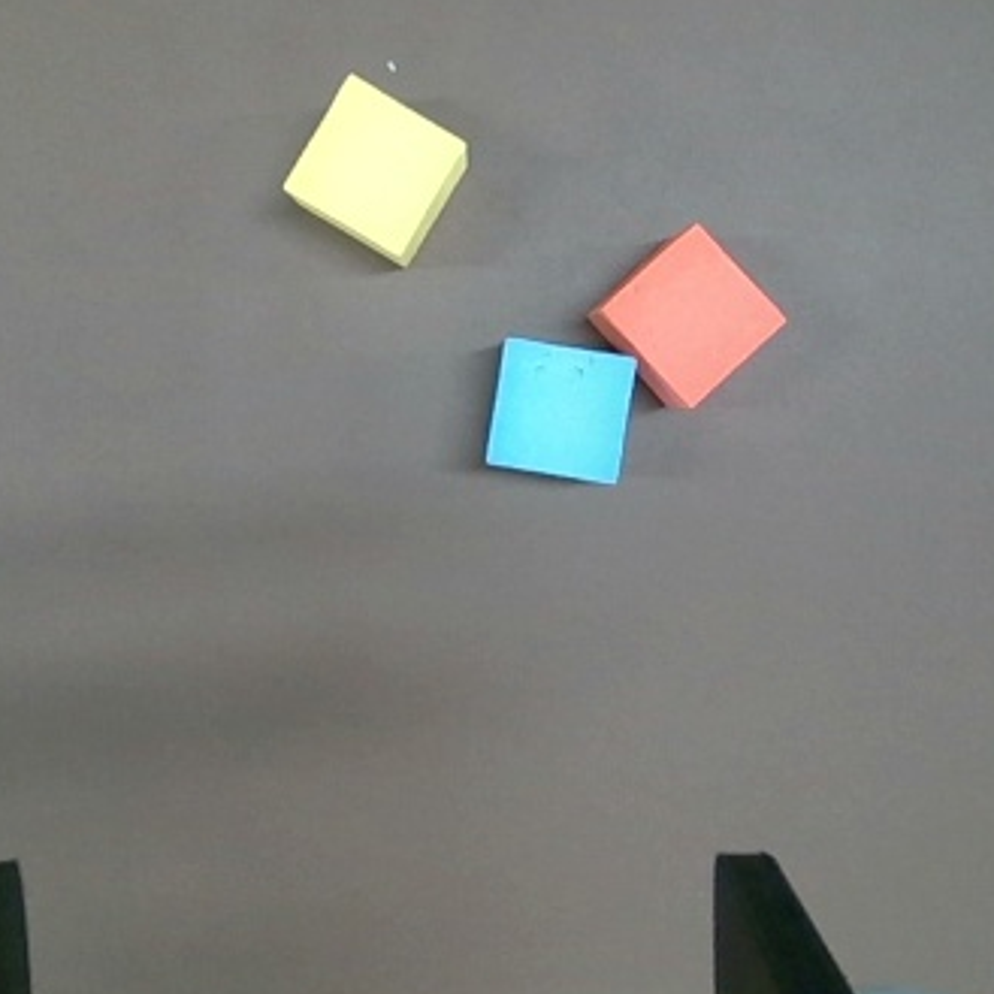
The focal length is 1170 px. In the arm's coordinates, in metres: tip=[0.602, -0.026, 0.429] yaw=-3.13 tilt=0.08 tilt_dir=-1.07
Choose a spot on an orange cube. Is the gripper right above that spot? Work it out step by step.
Orange cube: at (693, 318)
Going straight down, the gripper lands at: (452, 532)
Offset right in the picture ~ 0.111 m
Offset up in the picture ~ 0.102 m
Picture right, in the arm's axes = (cos(yaw), sin(yaw)) = (cos(-3.13), sin(-3.13)) = (-1.000, -0.012)
Picture up, in the arm's axes = (-sin(yaw), cos(yaw)) = (0.012, -1.000)
Move = offset right * picture right + offset up * picture up = 0.111 * (-1.000, -0.012) + 0.102 * (0.012, -1.000) = (-0.110, -0.103) m
Target = tip + move = (0.602, -0.026) + (-0.110, -0.103) = (0.492, -0.129) m
Length of the move = sqrt((-0.110)**2 + (-0.103)**2) = 0.151 m
Lined up (within 0.02 m)? 0.151 >= 0.02, so no
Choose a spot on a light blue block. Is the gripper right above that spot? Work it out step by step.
Light blue block: at (557, 424)
Going straight down, the gripper lands at: (452, 532)
Offset right in the picture ~ 0.050 m
Offset up in the picture ~ 0.054 m
Picture right, in the arm's axes = (cos(yaw), sin(yaw)) = (cos(-3.13), sin(-3.13)) = (-1.000, -0.012)
Picture up, in the arm's axes = (-sin(yaw), cos(yaw)) = (0.012, -1.000)
Move = offset right * picture right + offset up * picture up = 0.050 * (-1.000, -0.012) + 0.054 * (0.012, -1.000) = (-0.049, -0.055) m
Target = tip + move = (0.602, -0.026) + (-0.049, -0.055) = (0.553, -0.081) m
Length of the move = sqrt((-0.049)**2 + (-0.055)**2) = 0.074 m
Lined up (within 0.02 m)? 0.074 >= 0.02, so no
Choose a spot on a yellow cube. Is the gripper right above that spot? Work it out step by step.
Yellow cube: at (376, 173)
Going straight down, the gripper lands at: (452, 532)
Offset right in the picture ~ -0.031 m
Offset up in the picture ~ 0.168 m
Picture right, in the arm's axes = (cos(yaw), sin(yaw)) = (cos(-3.13), sin(-3.13)) = (-1.000, -0.012)
Picture up, in the arm's axes = (-sin(yaw), cos(yaw)) = (0.012, -1.000)
Move = offset right * picture right + offset up * picture up = -0.031 * (-1.000, -0.012) + 0.168 * (0.012, -1.000) = (0.033, -0.168) m
Target = tip + move = (0.602, -0.026) + (0.033, -0.168) = (0.635, -0.194) m
Length of the move = sqrt(0.033**2 + (-0.168)**2) = 0.171 m
Lined up (within 0.02 m)? 0.171 >= 0.02, so no
